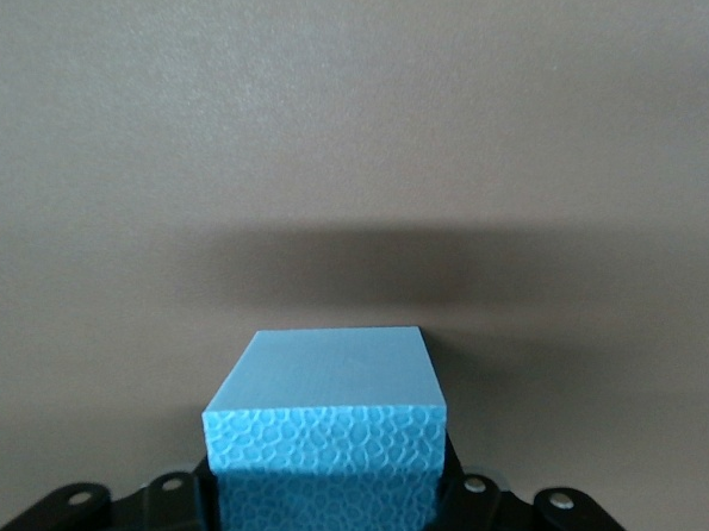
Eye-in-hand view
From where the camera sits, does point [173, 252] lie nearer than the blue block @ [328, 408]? No
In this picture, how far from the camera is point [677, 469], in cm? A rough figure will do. 19 cm
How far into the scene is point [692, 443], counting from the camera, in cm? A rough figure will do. 19 cm
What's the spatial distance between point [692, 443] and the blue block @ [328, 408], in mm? 170 mm
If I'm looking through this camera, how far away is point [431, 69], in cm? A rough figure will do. 15 cm
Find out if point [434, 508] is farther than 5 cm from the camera Yes
